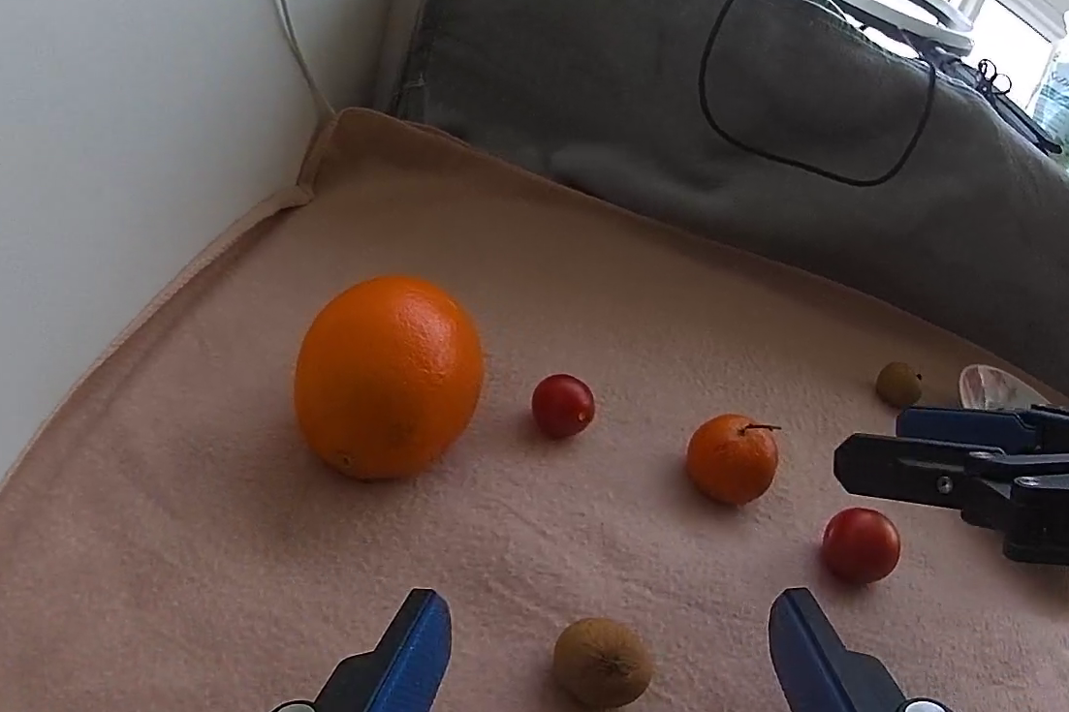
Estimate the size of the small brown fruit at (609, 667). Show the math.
Real span ≈ 2.8 cm
Edge pixels: (553, 649), (651, 681)
Apparent span = √((651 - 553)² + (681 - 649)²) = 103 px
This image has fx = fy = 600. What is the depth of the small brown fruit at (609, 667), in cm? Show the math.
Depth = focal length × real span / apparent span = 600 × 2.8 / 103 = 16.3 cm
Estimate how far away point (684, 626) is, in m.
0.189
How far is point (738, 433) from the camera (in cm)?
23.1
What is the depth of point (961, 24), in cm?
51.2
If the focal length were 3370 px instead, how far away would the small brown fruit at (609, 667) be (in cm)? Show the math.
Depth = focal length × real span / apparent span = 3370 × 2.8 / 103 = 91.6 cm
